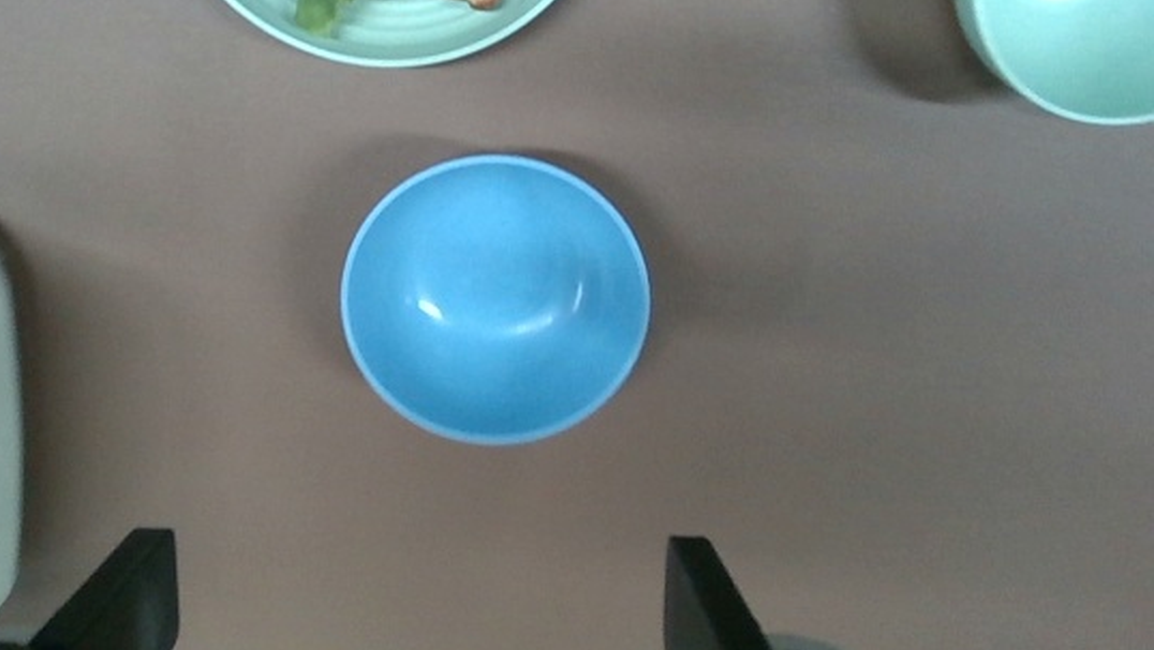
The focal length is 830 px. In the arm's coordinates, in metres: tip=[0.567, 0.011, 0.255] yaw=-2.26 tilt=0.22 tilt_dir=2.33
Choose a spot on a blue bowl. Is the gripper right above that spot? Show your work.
Blue bowl: at (494, 273)
Where the gripper would land: (464, 241)
Error right in the picture ≈ 0.013 m
Error up in the picture ≈ -0.018 m
Picture right, in the arm's axes = (cos(yaw), sin(yaw)) = (cos(-2.26), sin(-2.26)) = (-0.636, -0.772)
Picture up, in the arm's axes = (-sin(yaw), cos(yaw)) = (0.772, -0.636)
Move = error right · picture right + error up · picture up = 0.013 · (-0.636, -0.772) + (-0.018) · (0.772, -0.636) = (-0.022, 0.001) m
New position = tip + move = (0.567, 0.011) + (-0.022, 0.001) = (0.545, 0.012) m
Distance to move = √((-0.022)² + 0.001²) = 0.022 m
Lined up (within 0.02 m)? 0.022 ≥ 0.02, so no
